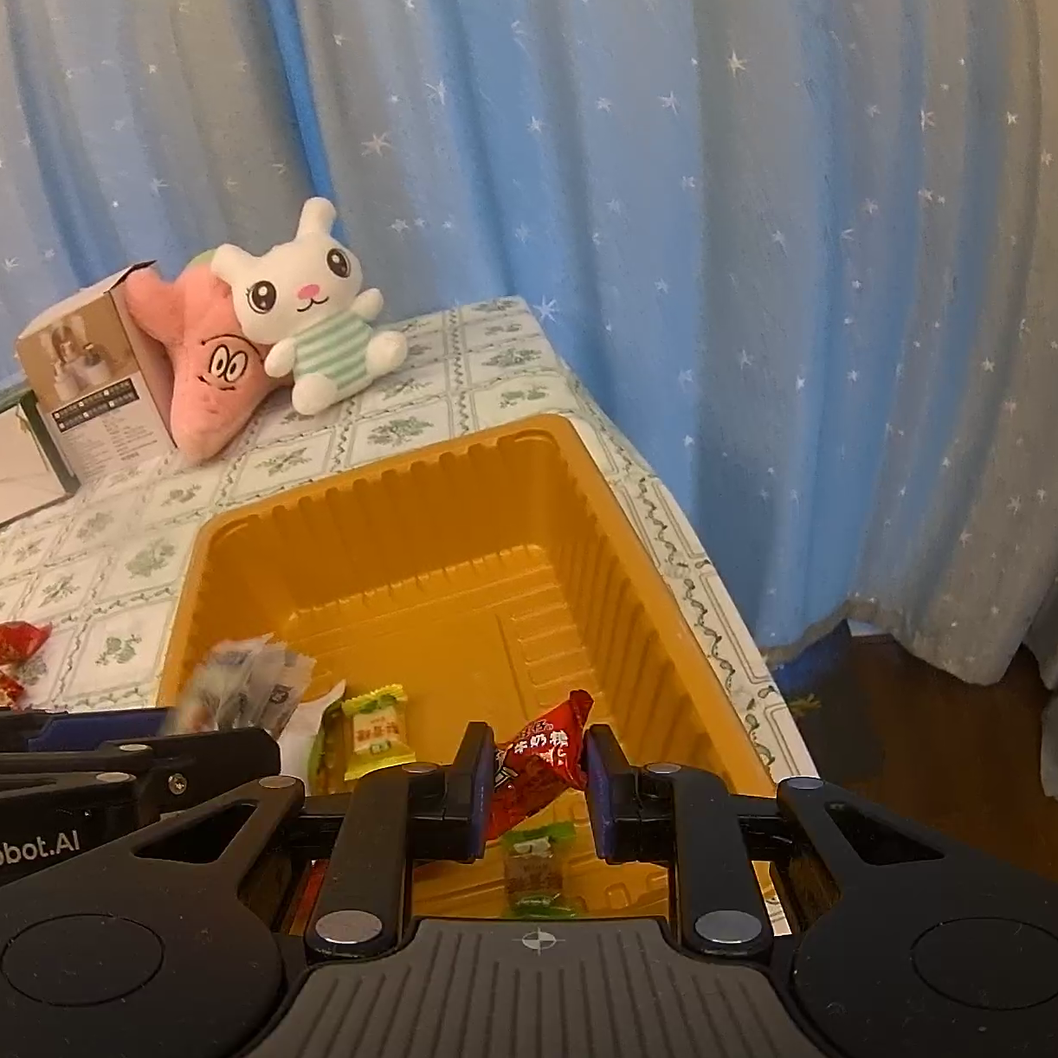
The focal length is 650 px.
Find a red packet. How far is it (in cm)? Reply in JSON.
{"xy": [541, 762], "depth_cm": 13.7}
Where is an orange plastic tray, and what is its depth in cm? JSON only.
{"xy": [479, 570], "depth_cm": 36.6}
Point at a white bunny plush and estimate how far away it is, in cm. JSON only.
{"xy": [301, 300], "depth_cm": 49.7}
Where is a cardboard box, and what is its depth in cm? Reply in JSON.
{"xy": [99, 375], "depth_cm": 51.0}
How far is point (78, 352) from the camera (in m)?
0.489
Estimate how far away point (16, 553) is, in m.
0.504
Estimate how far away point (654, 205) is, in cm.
66.6
